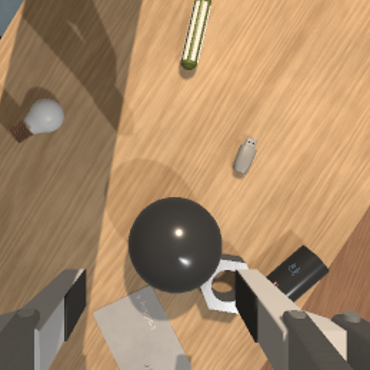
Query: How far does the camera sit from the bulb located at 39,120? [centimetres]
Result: 24.4 cm
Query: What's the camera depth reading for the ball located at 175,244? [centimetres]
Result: 21.4 cm
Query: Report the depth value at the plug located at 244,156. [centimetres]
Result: 27.2 cm
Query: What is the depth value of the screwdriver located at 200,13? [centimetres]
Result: 25.8 cm
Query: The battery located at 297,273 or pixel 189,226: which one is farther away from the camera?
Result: The battery located at 297,273
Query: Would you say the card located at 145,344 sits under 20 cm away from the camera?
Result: No
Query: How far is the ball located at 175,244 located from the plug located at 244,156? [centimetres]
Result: 9.8 cm
